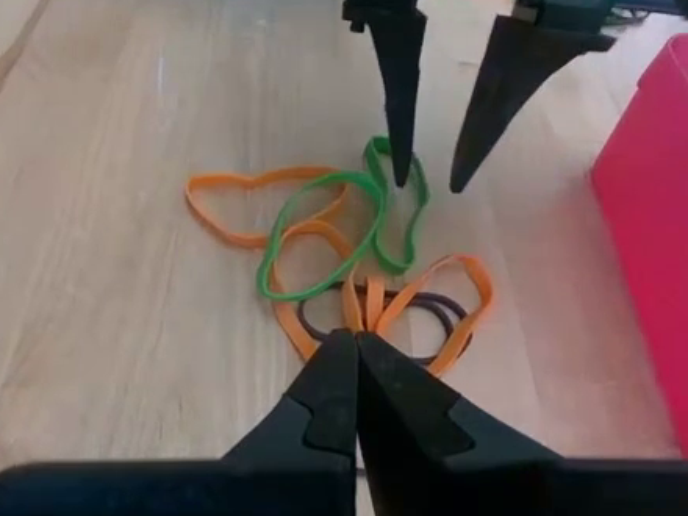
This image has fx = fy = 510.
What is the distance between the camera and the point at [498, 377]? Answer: Roughly 7.7 inches.
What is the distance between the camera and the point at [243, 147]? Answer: Roughly 9.3 inches.
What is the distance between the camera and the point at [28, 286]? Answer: Roughly 6.9 inches.
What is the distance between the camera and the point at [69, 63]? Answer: Roughly 9.6 inches.
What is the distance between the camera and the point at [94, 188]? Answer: Roughly 8.1 inches.
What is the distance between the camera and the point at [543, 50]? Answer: Roughly 7.3 inches.
